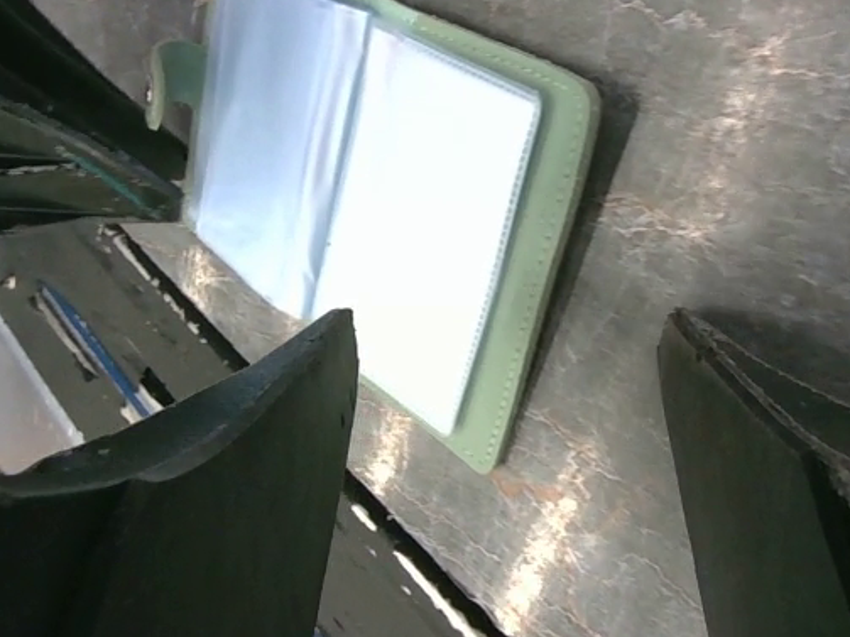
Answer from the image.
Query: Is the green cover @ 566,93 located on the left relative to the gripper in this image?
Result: Nope
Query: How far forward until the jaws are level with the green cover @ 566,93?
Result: 4.2 cm
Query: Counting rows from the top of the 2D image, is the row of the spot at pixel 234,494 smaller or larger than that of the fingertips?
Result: Larger
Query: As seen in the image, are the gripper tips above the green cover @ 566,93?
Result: Nope
